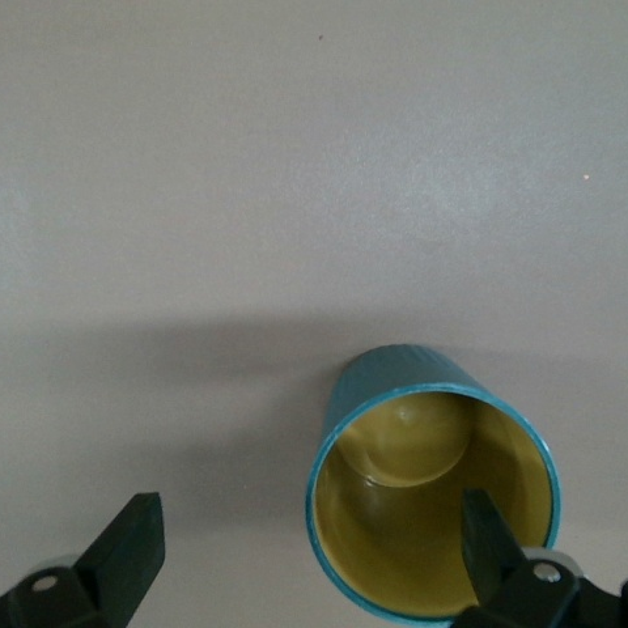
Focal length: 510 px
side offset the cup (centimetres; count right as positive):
+4.6
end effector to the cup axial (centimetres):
8.1
